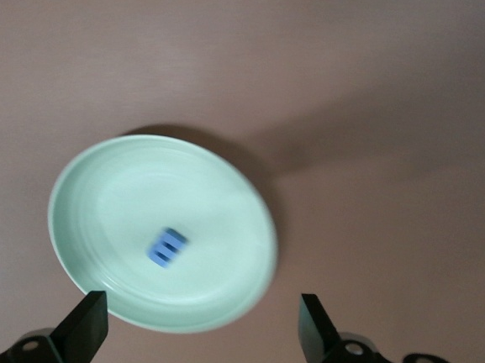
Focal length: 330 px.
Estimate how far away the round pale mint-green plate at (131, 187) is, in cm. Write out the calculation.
Actual size ~ 20.0 cm
Opposite edges: (57, 181), (267, 285)
Apparent size = sqrt((267 - 57)**2 + (285 - 181)**2) = 234 px
Distance from the camera = focal length * actual size / apparent size = 330 * 20.0 / 234 = 28.2 cm
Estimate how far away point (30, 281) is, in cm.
35.4
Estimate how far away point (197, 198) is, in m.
0.28
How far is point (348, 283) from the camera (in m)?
0.31
